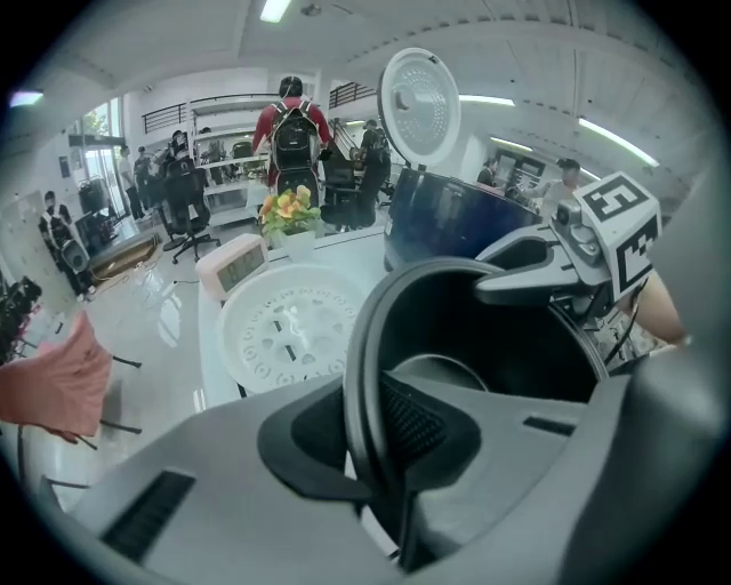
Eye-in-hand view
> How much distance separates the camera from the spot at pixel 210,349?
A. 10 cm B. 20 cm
B. 20 cm
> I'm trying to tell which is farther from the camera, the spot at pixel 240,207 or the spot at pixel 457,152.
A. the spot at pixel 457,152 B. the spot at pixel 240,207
A. the spot at pixel 457,152
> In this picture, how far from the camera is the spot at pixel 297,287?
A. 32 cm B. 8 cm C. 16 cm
A. 32 cm
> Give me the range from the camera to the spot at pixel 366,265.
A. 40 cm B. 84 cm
A. 40 cm
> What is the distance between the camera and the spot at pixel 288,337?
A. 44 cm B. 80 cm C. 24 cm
C. 24 cm
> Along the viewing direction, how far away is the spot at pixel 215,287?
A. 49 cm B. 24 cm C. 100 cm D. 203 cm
B. 24 cm
